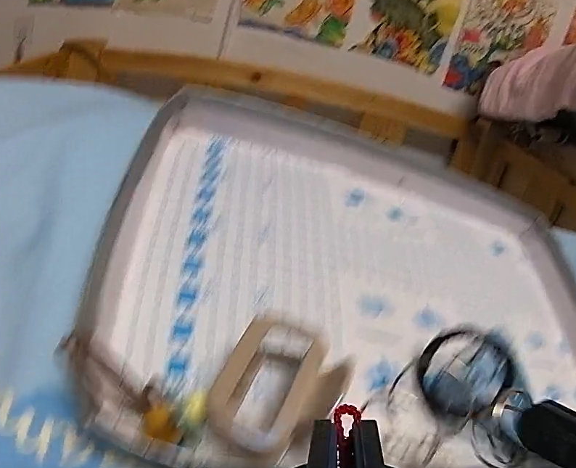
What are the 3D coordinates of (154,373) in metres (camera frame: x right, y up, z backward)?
(-0.062, -0.061, -0.191)

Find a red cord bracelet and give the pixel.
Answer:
(346, 416)

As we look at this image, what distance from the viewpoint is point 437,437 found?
21.3 cm

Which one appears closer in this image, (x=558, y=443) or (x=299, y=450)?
(x=558, y=443)

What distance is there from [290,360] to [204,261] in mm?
74

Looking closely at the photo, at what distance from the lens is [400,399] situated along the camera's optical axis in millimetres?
223

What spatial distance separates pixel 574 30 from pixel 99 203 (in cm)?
133.2

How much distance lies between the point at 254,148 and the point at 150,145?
95mm

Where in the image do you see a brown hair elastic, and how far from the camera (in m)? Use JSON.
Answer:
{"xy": [110, 374], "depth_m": 0.169}

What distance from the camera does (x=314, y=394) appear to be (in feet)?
0.577

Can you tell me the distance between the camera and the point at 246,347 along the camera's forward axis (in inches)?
7.33

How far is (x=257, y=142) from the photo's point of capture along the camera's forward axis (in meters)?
0.343

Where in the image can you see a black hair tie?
(458, 371)

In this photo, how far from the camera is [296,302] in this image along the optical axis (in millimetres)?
245

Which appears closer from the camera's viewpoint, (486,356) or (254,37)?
(486,356)

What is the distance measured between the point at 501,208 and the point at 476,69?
86.6 centimetres

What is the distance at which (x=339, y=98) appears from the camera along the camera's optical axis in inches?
42.16

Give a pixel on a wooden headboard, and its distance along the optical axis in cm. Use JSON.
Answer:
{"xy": [321, 99], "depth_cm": 106.4}

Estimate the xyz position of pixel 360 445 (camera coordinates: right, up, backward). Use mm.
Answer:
(17, -50, -97)

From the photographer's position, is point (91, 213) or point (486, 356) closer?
point (486, 356)

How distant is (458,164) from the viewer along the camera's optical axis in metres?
1.147
